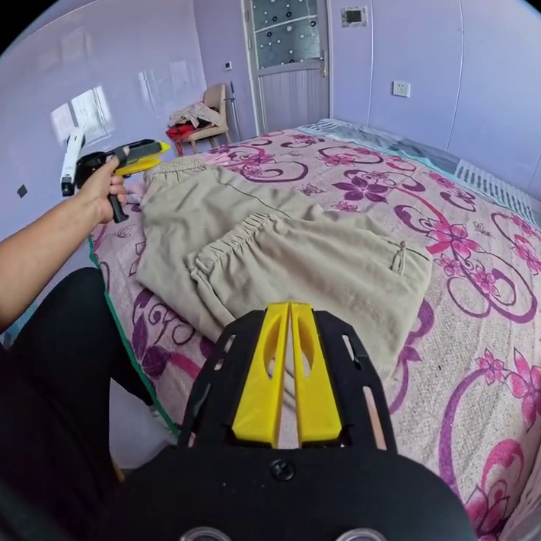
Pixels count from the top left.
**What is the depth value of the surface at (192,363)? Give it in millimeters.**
200mm.

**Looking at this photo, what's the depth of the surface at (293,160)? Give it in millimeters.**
It's roughly 617mm from the lens.

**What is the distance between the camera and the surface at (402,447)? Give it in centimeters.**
I'd say 12.1cm.

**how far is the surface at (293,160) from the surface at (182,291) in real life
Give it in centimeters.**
About 54.1cm.

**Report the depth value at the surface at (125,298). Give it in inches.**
Maybe 11.0in.

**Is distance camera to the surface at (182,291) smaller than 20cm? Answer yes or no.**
no

